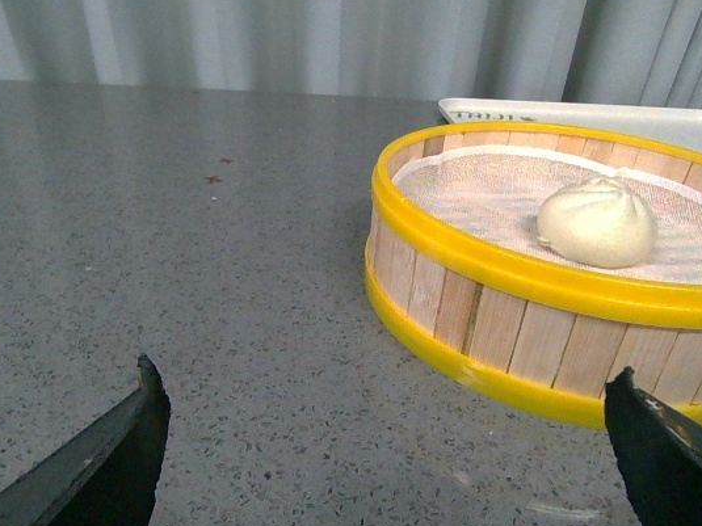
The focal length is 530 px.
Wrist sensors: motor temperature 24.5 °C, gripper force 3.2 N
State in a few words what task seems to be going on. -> Placing or picking up a bun at a steamer
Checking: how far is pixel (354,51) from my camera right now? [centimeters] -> 70.8
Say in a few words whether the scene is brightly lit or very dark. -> Brightly lit
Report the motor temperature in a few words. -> 24.5 °C
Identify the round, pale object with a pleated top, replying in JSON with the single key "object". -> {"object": "steamed bun"}
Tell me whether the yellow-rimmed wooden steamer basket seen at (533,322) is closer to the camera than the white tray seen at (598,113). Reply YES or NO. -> YES
